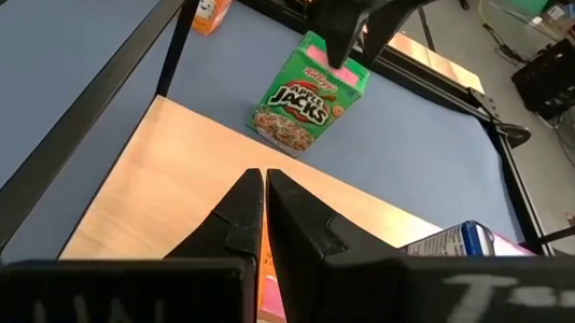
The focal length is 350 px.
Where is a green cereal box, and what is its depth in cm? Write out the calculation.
Location: (314, 90)
Opposite edges: (277, 76), (337, 118)
Size in pixels = √((337 - 277)² + (118 - 76)²) = 73 px
Physical size ≈ 7.2 cm
Distance = focal length · physical size / size in pixels = 350 · 7.2 / 73 = 34.5 cm
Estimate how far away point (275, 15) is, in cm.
55.8
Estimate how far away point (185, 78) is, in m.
0.408
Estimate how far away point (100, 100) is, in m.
0.134
